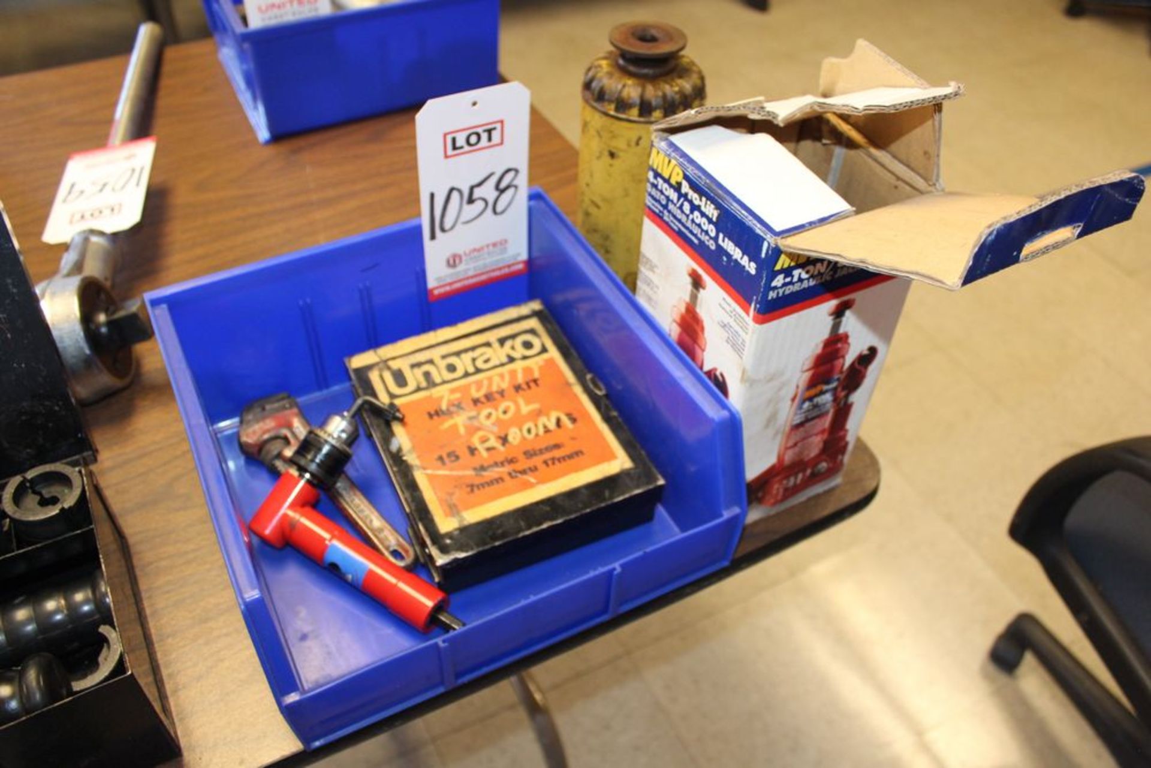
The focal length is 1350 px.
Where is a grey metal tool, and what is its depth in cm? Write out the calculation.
Position in the image: (95, 264)
Opposite edges: (81, 402), (146, 22)
Apparent size = √((146 - 81)² + (402 - 22)²) = 386 px
Real size ≈ 28.8 cm
Distance from the camera = focal length · real size / apparent size = 1350 · 28.8 / 386 = 100.7 cm
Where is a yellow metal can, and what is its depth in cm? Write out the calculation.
Position in the image: (629, 132)
Opposite edges: (601, 257), (651, 22)
Apparent size = √((651 - 601)² + (257 - 22)²) = 240 px
Real size ≈ 17.9 cm
Distance from the camera = focal length · real size / apparent size = 1350 · 17.9 / 240 = 100.7 cm
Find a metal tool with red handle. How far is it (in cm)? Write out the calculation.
Position in the image: (331, 538)
Opposite edges: (294, 452), (420, 630)
Apparent size = √((420 - 294)² + (630 - 452)²) = 218 px
Real size ≈ 15.2 cm
Distance from the camera = focal length · real size / apparent size = 1350 · 15.2 / 218 = 94.1 cm
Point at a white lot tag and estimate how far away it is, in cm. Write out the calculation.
Position in the image: (473, 187)
Opposite edges: (464, 290), (482, 87)
Apparent size = √((482 - 464)² + (290 - 87)²) = 204 px
Real size ≈ 15.3 cm
Distance from the camera = focal length · real size / apparent size = 1350 · 15.3 / 204 = 101.2 cm
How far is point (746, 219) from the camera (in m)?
0.849
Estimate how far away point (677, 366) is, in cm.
93.4
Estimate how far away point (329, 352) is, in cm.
107.7
